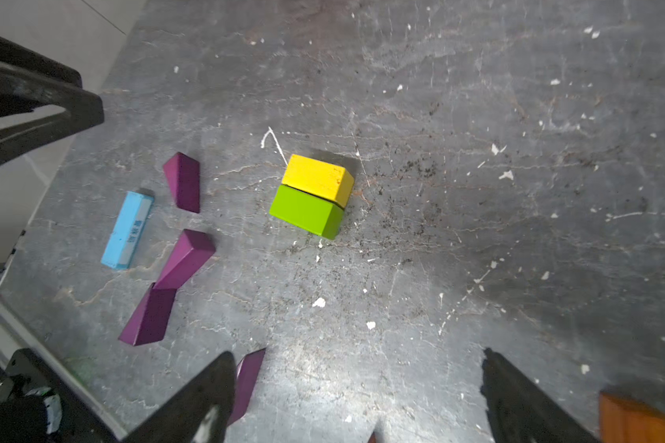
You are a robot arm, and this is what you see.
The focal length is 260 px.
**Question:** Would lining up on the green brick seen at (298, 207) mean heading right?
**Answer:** no

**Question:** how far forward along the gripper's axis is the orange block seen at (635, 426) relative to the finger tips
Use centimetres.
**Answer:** about 2.3 cm

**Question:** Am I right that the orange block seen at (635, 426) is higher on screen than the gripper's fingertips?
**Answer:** no

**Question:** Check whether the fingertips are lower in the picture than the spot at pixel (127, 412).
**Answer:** no

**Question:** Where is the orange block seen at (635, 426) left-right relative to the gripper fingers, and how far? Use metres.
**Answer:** right 0.154 m

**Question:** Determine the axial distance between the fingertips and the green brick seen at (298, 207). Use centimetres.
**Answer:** about 15.4 cm

